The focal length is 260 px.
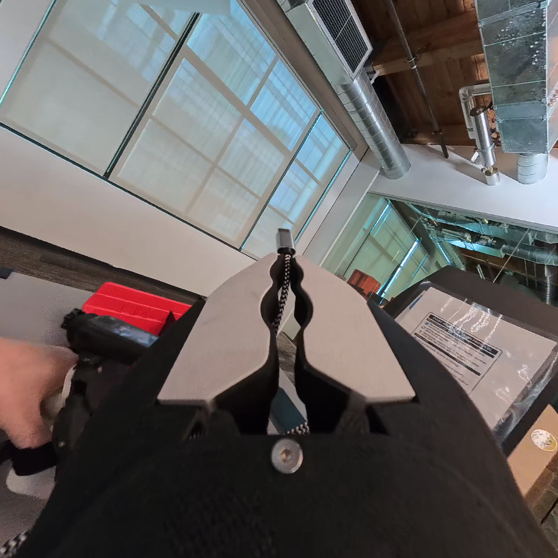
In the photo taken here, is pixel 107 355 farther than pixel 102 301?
No

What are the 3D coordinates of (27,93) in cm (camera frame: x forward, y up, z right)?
(197.1, 135.4, -182.6)

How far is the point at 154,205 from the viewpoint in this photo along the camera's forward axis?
2.653 metres

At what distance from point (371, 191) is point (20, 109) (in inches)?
140.12

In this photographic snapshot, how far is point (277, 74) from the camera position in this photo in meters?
2.797

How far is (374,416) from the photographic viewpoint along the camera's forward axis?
61 millimetres

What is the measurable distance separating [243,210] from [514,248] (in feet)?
12.471

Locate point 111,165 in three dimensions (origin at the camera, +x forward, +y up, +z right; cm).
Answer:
(238.9, 101.9, -148.0)

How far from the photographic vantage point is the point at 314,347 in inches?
3.06

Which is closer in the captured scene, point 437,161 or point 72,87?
point 72,87

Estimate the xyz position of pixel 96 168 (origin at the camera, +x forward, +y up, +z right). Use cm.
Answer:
(234.6, 97.3, -158.0)

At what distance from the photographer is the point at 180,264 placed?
300.7 cm

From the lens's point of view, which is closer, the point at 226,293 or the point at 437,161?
the point at 226,293

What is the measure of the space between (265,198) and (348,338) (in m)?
3.416

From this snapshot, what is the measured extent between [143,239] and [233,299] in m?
2.969

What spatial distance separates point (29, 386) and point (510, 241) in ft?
15.887

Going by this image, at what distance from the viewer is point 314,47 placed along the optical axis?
2.173 m

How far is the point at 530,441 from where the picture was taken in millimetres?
344

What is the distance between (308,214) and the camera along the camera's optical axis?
3.790 metres

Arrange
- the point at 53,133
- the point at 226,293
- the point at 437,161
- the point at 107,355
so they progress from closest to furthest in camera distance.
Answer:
the point at 226,293 < the point at 107,355 < the point at 53,133 < the point at 437,161

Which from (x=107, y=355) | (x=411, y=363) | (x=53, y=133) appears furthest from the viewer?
(x=53, y=133)

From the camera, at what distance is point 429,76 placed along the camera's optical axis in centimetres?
269.5

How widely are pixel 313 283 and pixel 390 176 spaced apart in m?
3.829
